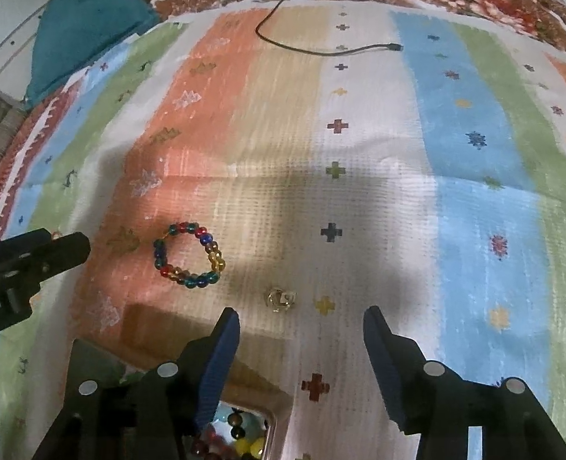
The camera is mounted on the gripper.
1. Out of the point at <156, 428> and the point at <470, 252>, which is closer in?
The point at <156, 428>.
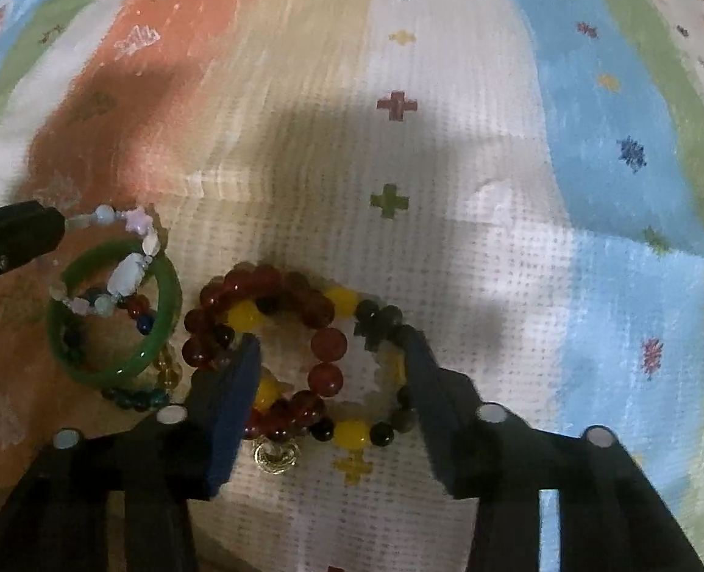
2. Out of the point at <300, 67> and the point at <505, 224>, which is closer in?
The point at <505, 224>.
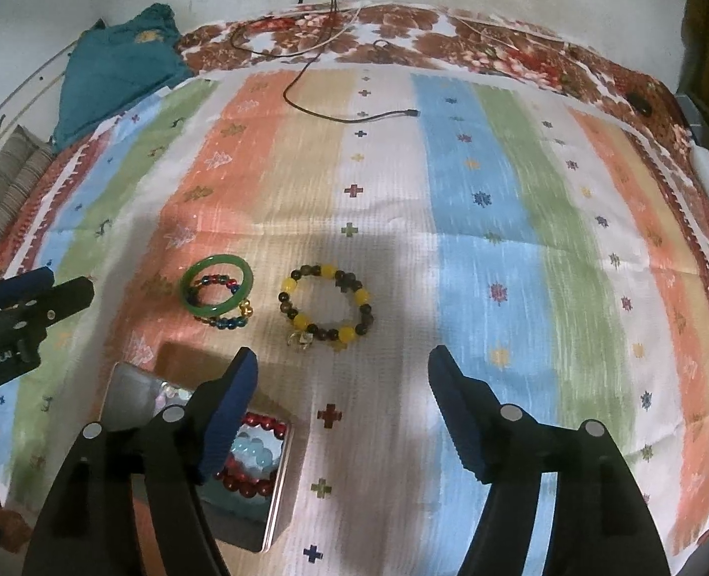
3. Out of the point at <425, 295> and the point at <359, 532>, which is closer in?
The point at <359, 532>.
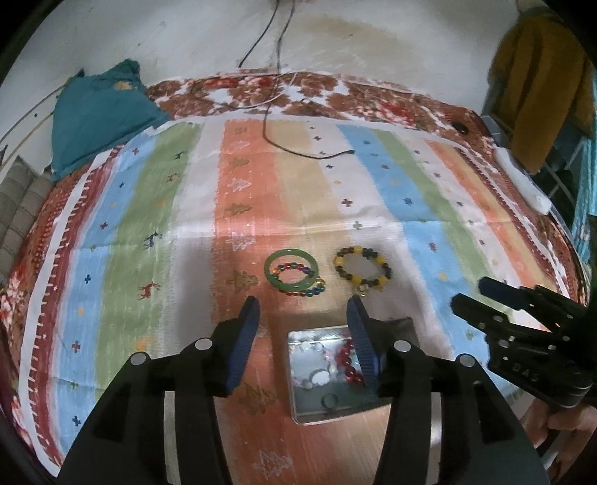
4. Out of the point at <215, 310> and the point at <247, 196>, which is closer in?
The point at <215, 310>.
